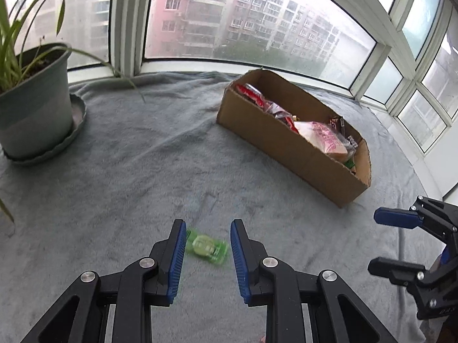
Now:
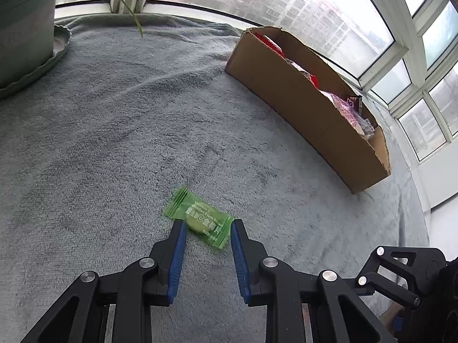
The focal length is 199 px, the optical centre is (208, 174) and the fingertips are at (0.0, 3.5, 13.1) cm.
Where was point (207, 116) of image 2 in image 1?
[204, 168]
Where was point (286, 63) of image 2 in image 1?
[262, 113]
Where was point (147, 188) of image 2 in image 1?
[166, 228]
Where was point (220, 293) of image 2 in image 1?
[221, 297]
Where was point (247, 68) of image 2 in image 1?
[233, 119]
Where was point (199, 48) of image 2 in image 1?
[193, 103]
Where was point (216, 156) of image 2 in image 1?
[213, 199]
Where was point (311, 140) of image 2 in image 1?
[296, 170]
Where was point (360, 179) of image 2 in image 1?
[343, 195]
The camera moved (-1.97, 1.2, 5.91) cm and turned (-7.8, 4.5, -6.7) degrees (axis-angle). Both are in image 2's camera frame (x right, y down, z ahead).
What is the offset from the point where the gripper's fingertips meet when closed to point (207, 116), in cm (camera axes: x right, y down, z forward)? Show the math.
In image 1: (204, 168)
Lens distortion: too large to triangulate
Estimated depth: about 17.7 cm
Right of the camera = (x - centre x) * depth / focal length = (207 - 208) * 17.7 / 199 = -0.1 cm
Down from the camera = (y - centre y) * depth / focal length = (116 - 174) * 17.7 / 199 = -5.2 cm
Offset = (right, down, depth) - fingertips = (-0.1, -5.2, 17.7) - (0.0, 3.5, 13.1) = (-0.1, -8.7, 4.6) cm
Is that point where the fingertips would close? no
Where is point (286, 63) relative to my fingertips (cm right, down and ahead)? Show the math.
In image 1: (262, 113)
Lens distortion: too large to triangulate
Estimated depth: about 17.1 cm
Right of the camera: about 8.2 cm
Down from the camera: about -11.5 cm
Offset = (right, down, depth) - fingertips = (8.2, -11.5, 17.1) - (0.0, 3.5, 13.1) = (8.2, -15.0, 4.0) cm
Is that point where the fingertips would close? no
